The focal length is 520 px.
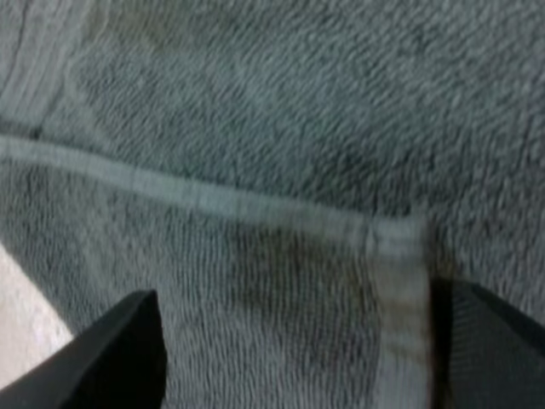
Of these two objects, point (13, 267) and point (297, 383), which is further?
point (13, 267)

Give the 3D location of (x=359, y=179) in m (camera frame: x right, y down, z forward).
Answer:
(0.020, -0.008, 0.125)

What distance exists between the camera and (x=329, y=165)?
0.13 m

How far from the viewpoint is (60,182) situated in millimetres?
200

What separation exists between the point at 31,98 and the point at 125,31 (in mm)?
64

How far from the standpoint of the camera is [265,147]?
0.14 meters

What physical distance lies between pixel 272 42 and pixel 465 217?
64mm

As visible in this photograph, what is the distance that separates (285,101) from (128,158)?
68 mm

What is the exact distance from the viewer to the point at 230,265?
0.15 m

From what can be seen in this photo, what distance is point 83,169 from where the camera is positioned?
189mm

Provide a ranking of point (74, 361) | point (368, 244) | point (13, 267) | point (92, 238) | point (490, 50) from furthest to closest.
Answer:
point (13, 267) → point (92, 238) → point (368, 244) → point (490, 50) → point (74, 361)

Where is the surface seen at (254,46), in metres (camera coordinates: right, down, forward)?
(-0.006, -0.044, 0.136)

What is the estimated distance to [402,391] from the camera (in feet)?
0.42

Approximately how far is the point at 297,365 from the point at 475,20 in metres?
0.10

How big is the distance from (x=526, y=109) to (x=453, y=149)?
0.052ft

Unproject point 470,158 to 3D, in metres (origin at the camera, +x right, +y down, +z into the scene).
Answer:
(0.040, -0.011, 0.109)

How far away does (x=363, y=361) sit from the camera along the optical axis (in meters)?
0.13

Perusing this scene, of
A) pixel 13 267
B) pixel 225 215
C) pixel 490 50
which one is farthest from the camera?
pixel 13 267

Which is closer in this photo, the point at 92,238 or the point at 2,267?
the point at 92,238

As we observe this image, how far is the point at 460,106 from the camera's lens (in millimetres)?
108

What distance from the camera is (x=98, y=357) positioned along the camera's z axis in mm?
80

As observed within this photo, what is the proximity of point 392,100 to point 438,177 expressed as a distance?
0.066ft

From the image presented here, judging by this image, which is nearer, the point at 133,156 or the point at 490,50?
the point at 490,50
